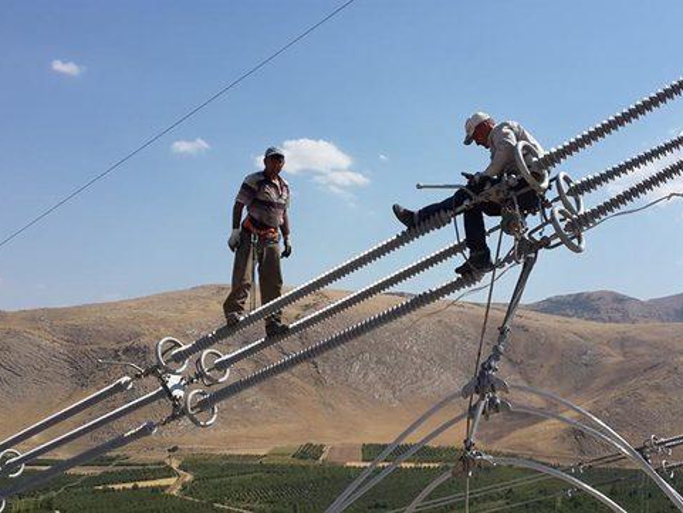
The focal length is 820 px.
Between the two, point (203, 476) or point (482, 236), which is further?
point (203, 476)

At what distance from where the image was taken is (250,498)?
47.7 meters

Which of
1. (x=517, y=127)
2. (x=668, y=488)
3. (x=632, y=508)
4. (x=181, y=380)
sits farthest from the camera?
(x=632, y=508)

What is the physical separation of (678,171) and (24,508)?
145 ft

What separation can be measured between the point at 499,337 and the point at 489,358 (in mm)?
149

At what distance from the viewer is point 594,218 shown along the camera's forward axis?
17.3 feet

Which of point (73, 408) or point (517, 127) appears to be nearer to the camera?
point (517, 127)

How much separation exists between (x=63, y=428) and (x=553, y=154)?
7078 centimetres

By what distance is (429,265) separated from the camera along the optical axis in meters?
5.75

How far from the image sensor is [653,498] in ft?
141

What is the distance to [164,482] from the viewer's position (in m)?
53.9

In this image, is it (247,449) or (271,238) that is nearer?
(271,238)

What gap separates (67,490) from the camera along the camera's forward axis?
1993 inches

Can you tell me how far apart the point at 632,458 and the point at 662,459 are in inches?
228

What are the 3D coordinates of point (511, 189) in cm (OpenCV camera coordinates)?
(111, -44, 537)

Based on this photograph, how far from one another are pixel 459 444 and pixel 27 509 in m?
40.1

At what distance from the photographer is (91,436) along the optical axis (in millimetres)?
70511

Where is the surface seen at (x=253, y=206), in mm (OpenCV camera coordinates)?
(-837, -472, 7784)

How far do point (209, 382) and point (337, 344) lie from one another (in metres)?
1.48

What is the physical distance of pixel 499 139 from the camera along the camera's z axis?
5.38m

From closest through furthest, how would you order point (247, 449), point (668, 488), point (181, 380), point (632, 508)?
point (668, 488)
point (181, 380)
point (632, 508)
point (247, 449)

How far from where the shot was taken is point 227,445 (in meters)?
73.0

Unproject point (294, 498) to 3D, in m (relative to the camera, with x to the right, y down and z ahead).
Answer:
(-2.70, 13.88, 47.13)
